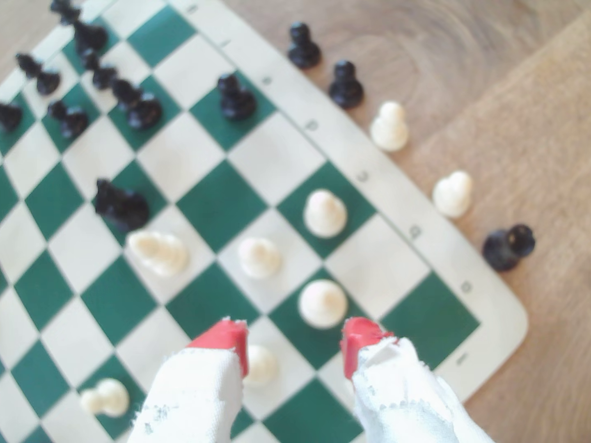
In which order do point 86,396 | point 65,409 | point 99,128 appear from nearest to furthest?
point 86,396 < point 65,409 < point 99,128

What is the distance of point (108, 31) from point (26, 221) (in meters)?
0.128

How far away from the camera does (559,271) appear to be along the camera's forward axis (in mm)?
227

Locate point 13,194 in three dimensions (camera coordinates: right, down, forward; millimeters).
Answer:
(-172, -18, 264)

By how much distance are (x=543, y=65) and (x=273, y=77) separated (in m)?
0.156

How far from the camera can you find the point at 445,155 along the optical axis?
244 mm

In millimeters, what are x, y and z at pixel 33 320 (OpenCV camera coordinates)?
(-150, 56, 249)

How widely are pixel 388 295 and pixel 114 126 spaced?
0.173 metres

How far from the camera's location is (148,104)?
0.839 feet

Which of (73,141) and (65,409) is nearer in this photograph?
(65,409)

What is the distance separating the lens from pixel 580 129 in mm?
239

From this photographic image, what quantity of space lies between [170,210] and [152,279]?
0.037 m

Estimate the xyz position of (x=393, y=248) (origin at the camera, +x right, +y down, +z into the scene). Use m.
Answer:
(0.046, 0.013, 0.237)

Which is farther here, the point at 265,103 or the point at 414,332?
the point at 265,103

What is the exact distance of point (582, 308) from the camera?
22.2 cm

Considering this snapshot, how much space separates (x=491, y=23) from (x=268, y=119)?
0.144 meters

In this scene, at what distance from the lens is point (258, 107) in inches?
10.16

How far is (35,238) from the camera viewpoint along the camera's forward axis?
0.844 feet

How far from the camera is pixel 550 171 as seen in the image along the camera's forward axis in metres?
0.236

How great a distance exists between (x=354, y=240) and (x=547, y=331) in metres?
0.111

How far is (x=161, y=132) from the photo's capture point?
0.261 meters

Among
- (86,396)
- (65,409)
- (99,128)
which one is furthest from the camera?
(99,128)

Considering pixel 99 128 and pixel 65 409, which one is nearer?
pixel 65 409
